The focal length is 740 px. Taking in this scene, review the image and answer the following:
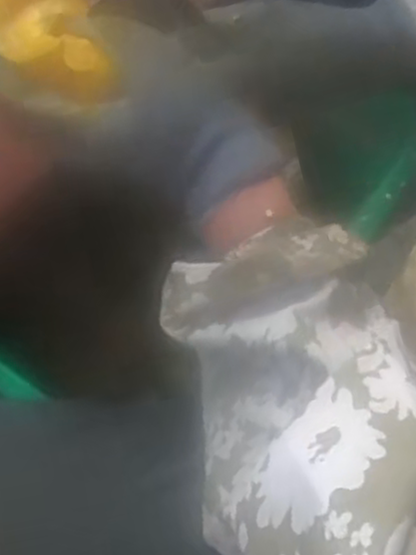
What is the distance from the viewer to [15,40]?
0.345 meters

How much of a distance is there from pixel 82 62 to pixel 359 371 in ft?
0.625

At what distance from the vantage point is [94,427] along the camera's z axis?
1.195 feet

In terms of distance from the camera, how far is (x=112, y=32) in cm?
36.2

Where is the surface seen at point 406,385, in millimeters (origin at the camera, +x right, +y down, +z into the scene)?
(79, 42, 316)

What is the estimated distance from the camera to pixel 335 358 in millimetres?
324

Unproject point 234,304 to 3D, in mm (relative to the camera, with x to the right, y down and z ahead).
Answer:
(12, 11, 339)

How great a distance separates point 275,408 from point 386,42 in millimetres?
209

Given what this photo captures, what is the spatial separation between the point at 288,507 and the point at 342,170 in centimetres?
30.1

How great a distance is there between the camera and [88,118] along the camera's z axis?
353 mm

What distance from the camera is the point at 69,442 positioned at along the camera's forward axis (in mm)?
359

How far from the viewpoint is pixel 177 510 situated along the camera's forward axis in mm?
358

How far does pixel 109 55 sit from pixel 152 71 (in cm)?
2.4

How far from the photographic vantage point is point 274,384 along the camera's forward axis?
341 mm

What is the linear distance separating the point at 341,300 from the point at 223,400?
71 mm

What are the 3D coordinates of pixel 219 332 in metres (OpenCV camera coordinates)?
(0.005, 0.024, 0.339)

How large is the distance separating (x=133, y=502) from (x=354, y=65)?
0.847 ft

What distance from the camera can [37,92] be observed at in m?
0.340
